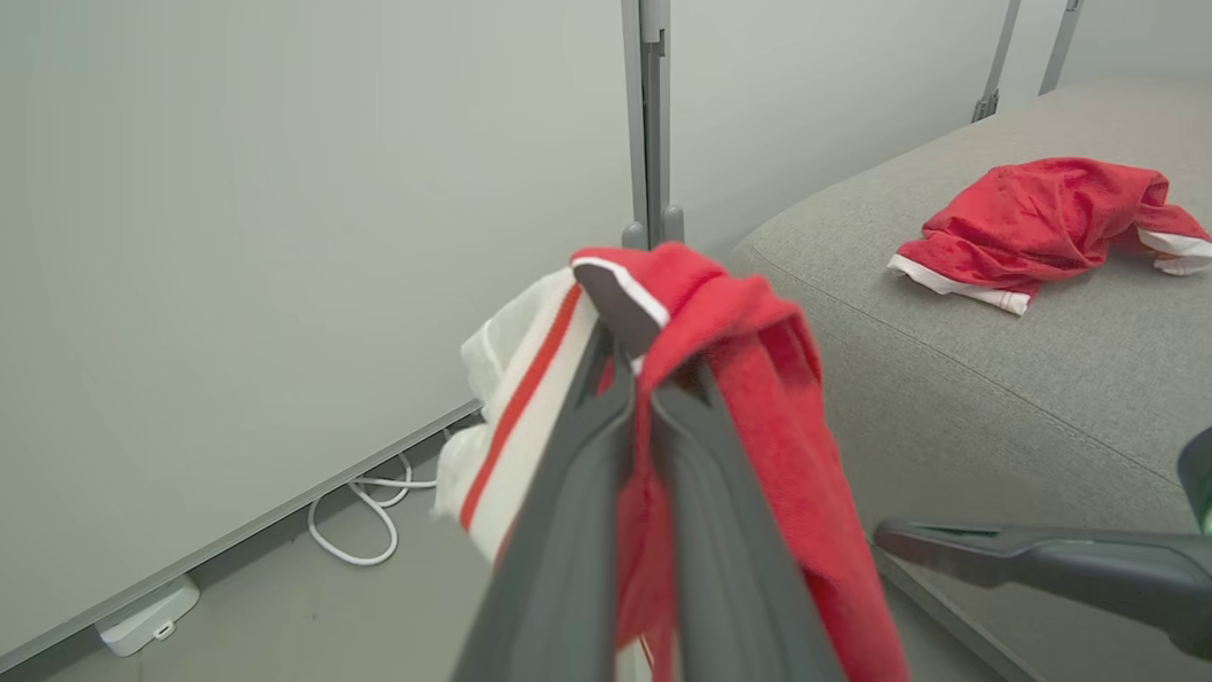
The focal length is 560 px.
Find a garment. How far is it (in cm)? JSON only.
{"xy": [1036, 220], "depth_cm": 43.1}
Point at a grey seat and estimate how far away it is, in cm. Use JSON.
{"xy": [1015, 421], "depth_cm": 39.3}
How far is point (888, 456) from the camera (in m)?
0.475
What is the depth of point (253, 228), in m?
0.508
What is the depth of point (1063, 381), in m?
0.389
